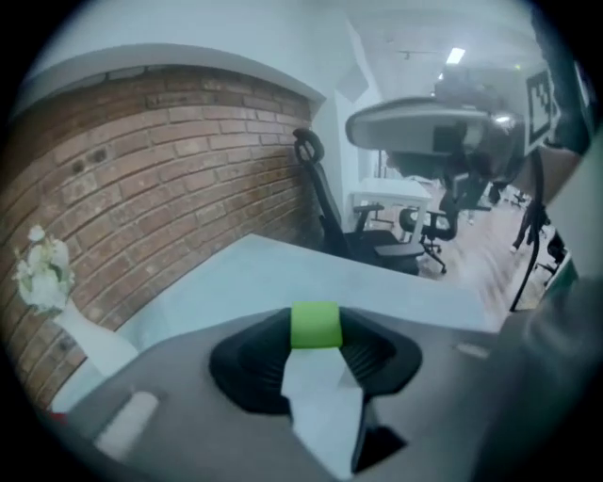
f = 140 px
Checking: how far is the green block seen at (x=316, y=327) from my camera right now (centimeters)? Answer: 8.4cm
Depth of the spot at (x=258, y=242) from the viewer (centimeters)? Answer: 54.0cm
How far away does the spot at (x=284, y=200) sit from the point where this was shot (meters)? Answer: 0.776m
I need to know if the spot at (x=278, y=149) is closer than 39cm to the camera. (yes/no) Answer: No
